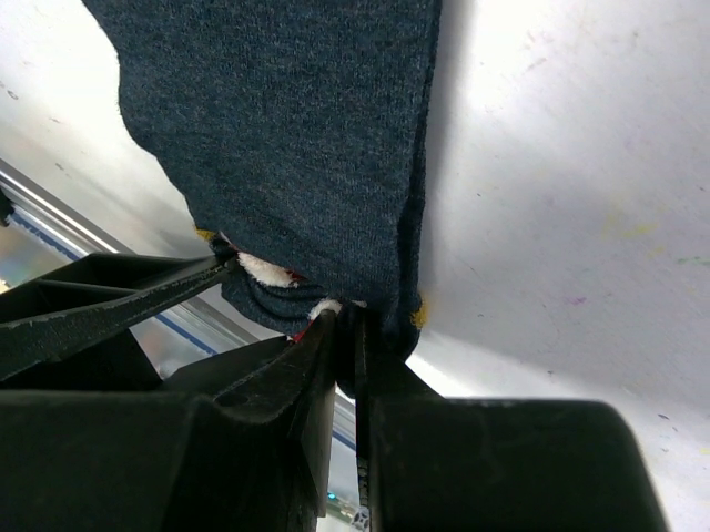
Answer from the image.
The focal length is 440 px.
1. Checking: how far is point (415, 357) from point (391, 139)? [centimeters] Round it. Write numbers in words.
ten centimetres
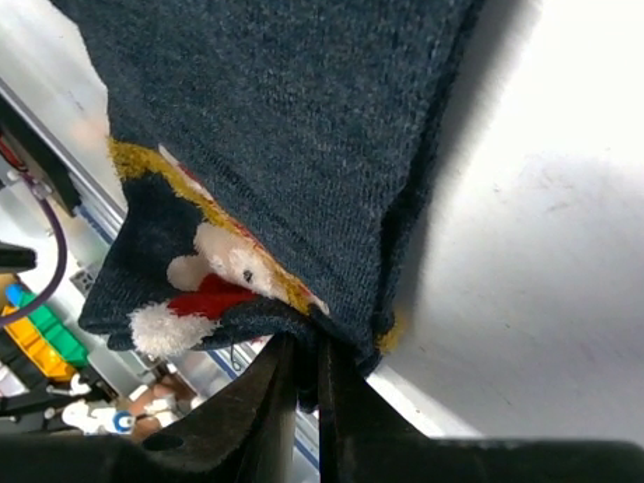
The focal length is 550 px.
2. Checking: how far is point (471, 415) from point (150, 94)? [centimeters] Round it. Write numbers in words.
ten centimetres
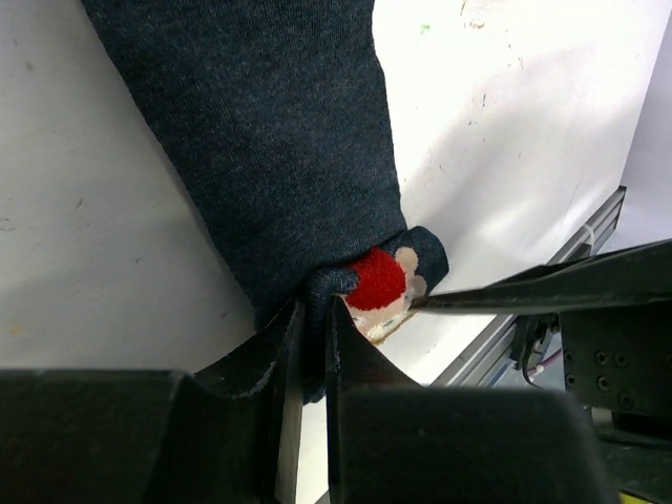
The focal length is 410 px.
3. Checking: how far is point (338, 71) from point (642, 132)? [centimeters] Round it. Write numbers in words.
sixty-two centimetres
